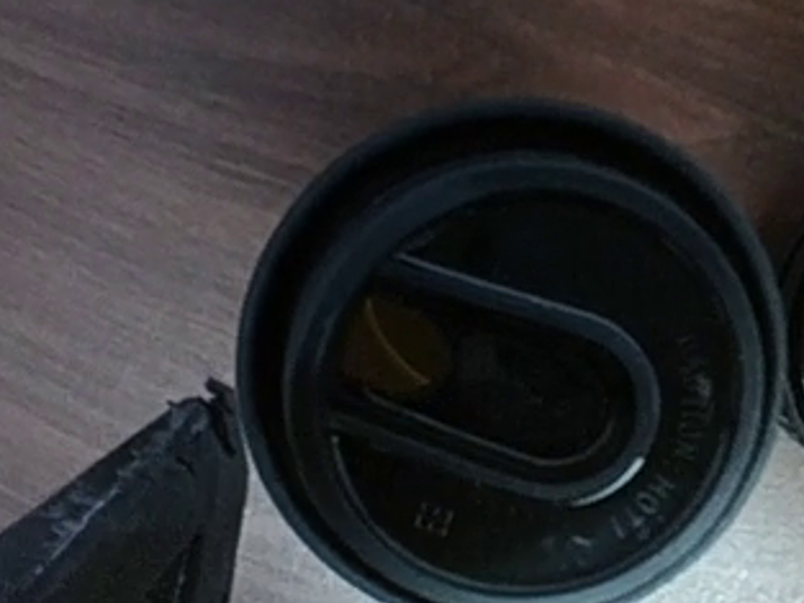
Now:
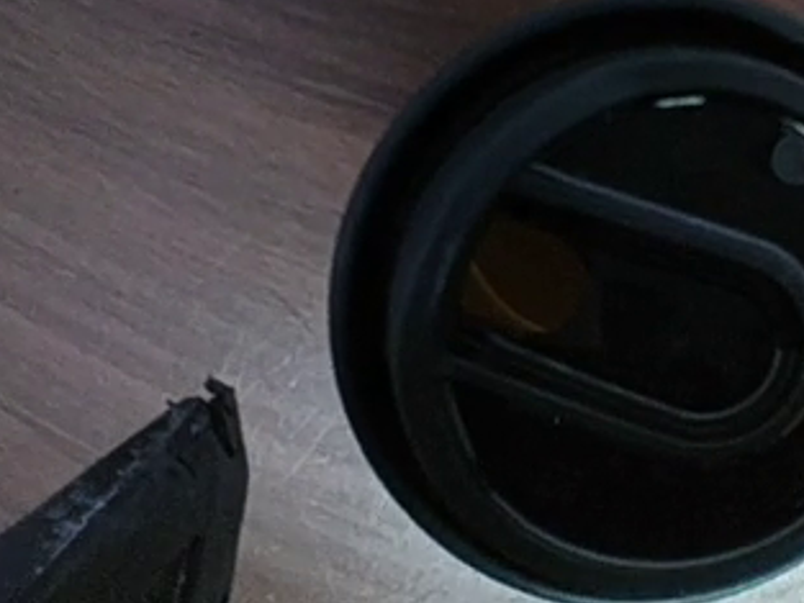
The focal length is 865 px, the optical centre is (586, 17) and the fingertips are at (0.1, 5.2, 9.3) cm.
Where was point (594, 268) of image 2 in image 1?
[453, 338]
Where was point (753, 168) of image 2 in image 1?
[588, 256]
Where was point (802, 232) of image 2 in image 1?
[631, 309]
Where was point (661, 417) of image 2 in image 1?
[516, 463]
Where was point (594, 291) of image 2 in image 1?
[453, 357]
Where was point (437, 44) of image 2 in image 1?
[340, 127]
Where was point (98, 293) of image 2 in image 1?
[36, 358]
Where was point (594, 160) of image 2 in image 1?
[450, 249]
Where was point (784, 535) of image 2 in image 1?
[633, 563]
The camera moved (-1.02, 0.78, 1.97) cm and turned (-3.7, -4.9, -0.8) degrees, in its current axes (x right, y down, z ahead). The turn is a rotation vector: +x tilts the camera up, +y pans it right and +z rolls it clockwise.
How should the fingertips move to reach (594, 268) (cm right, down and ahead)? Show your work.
In image 1: (453, 338)
Lens distortion: too large to triangulate
Depth by eye ~ 9.5 cm
Right of the camera = (x - centre x) * depth / focal length = (594 - 586) * 9.5 / 865 = 0.1 cm
Down from the camera = (y - centre y) * depth / focal length = (268 - 17) * 9.5 / 865 = 2.8 cm
Offset = (right, down, depth) - fingertips = (0.1, 2.8, 9.5) - (0.1, 5.2, 9.3) = (0.0, -2.4, 0.2) cm
Between the fingers? no
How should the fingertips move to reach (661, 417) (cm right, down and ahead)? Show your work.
In image 1: (516, 463)
Lens distortion: too large to triangulate
Depth by eye ~ 9.4 cm
Right of the camera ~ 0.9 cm
Down from the camera ~ 4.7 cm
Offset = (right, down, depth) - fingertips = (0.9, 4.7, 9.4) - (0.1, 5.2, 9.3) = (0.8, -0.5, 0.1) cm
Between the fingers? yes
